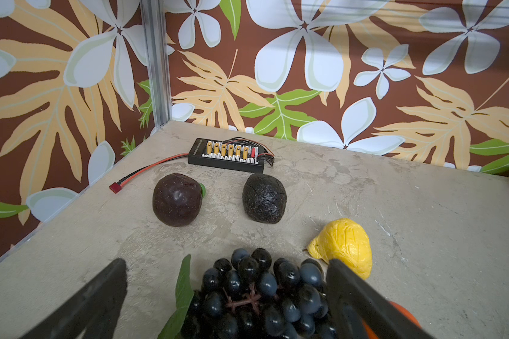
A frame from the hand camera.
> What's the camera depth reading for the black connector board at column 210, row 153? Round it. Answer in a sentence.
Along the camera's viewing axis, the black connector board at column 210, row 153 is 38cm out.
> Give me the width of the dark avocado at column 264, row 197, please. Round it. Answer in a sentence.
Edge to edge, the dark avocado at column 264, row 197 spans 5cm.
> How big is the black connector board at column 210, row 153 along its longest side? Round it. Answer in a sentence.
The real-world length of the black connector board at column 210, row 153 comes to approximately 14cm.
